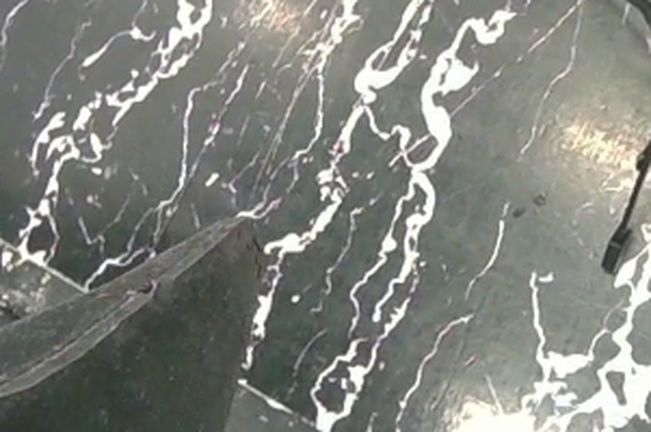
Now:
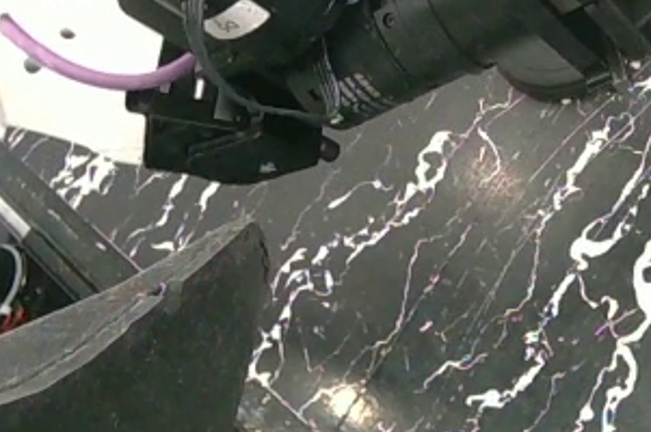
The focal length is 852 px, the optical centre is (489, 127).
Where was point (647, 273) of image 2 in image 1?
[436, 98]
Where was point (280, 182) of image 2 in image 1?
[20, 42]
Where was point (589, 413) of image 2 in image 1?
[391, 244]
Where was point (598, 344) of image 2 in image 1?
[393, 175]
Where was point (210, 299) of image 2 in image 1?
on the gripper
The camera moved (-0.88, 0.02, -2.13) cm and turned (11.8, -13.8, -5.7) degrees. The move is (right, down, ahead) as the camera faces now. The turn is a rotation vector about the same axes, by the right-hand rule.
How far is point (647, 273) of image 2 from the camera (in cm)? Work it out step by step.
Match in image 1: (436, 98)
Lens distortion: small
Without the rotation = (436, 98) rotated by (-11.8, 13.8, 5.7) degrees = (638, 282)
Parallax in x = 638 − 647 = -9 px, too small to triangulate
Depth by eye ≈ 47.3 cm
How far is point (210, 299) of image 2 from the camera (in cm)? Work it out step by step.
Match in image 1: it moves with the camera, so can't triangulate
Depth by eye ≈ 11.9 cm
